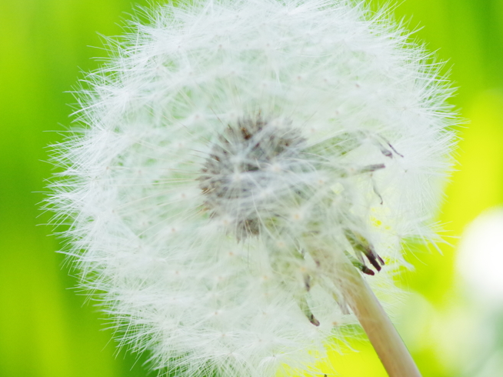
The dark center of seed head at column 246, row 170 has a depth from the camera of 8cm.
